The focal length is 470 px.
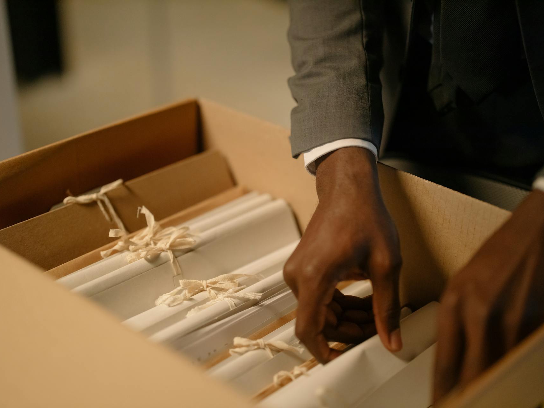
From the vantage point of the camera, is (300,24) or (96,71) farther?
(96,71)

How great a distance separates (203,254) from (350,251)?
0.91ft

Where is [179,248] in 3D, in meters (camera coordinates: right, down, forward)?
(-0.12, 0.06, 0.63)

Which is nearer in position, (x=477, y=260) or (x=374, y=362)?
(x=477, y=260)

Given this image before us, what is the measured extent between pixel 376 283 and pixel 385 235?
0.04m

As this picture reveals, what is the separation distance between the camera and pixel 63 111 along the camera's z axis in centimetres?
207

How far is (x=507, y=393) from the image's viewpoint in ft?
1.10

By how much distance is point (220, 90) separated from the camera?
2.10 m

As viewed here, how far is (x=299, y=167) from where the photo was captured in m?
0.72

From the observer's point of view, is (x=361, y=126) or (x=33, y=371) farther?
(x=361, y=126)

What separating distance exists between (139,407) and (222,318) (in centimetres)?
23

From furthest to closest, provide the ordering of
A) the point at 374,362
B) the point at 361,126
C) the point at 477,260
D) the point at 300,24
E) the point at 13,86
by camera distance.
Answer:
the point at 13,86
the point at 300,24
the point at 361,126
the point at 374,362
the point at 477,260

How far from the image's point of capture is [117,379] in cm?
33

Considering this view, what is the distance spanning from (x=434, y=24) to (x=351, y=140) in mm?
235

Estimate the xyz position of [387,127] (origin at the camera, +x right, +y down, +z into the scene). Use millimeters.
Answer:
(196, -130, 804)

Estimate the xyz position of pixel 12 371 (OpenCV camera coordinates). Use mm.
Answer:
(-197, 128, 357)

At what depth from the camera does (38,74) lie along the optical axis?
228cm

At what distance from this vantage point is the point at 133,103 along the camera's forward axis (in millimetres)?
2177

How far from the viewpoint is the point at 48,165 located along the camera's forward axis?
2.20ft

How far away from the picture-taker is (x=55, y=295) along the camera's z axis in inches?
15.0

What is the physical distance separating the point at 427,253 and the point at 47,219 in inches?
19.5

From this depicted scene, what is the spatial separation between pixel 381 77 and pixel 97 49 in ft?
7.18

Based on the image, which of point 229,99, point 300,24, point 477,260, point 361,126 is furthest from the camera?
point 229,99
